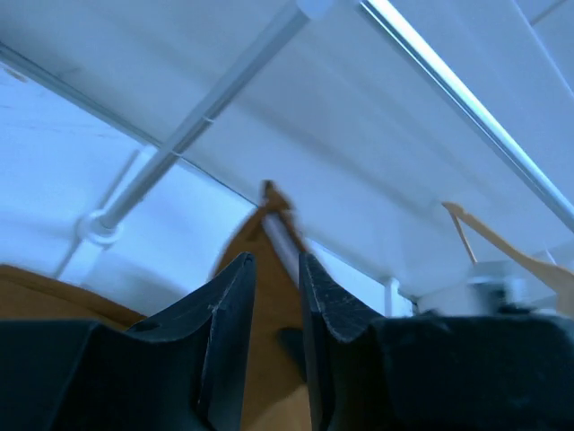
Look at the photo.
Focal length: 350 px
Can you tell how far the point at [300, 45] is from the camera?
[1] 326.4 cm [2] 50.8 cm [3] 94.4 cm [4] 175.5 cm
[2]

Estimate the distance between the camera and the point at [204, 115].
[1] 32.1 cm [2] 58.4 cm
[1]

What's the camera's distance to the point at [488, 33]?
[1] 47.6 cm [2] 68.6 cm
[1]

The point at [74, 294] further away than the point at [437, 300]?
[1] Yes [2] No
[2]

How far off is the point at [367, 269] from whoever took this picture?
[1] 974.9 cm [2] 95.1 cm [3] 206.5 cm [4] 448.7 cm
[2]

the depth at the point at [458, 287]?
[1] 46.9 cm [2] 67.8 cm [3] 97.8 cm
[3]

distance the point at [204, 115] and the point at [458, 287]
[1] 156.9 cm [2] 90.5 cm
[2]

